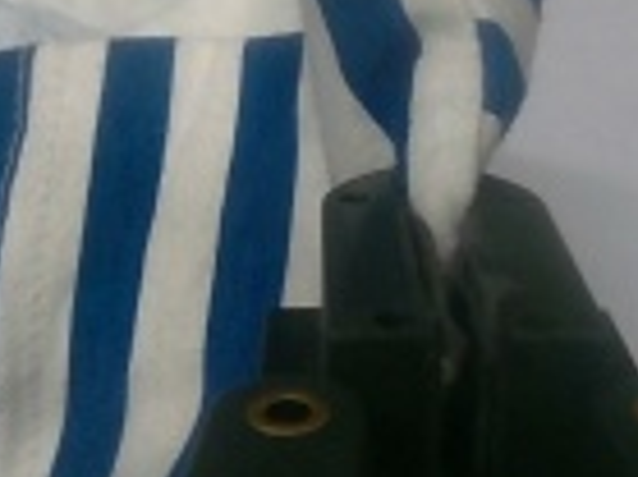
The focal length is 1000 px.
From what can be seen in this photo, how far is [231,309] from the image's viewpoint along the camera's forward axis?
13.6 centimetres

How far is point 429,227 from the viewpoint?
0.096 m

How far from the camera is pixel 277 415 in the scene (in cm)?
7.2

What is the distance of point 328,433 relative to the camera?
2.70 inches

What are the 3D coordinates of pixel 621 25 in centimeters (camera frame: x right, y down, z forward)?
(8.5, -6.0, 27.6)

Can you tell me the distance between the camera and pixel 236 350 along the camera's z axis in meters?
0.133

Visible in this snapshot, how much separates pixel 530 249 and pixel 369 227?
0.59 inches

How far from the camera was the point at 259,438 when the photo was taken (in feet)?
0.224

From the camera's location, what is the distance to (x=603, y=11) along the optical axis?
280 millimetres

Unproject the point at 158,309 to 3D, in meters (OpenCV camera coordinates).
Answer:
(-0.022, 0.010, 0.138)

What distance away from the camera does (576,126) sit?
254 mm

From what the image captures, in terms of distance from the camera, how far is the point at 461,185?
97 millimetres

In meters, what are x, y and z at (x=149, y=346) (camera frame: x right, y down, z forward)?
(-0.023, 0.015, 0.136)

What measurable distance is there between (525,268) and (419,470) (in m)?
0.020
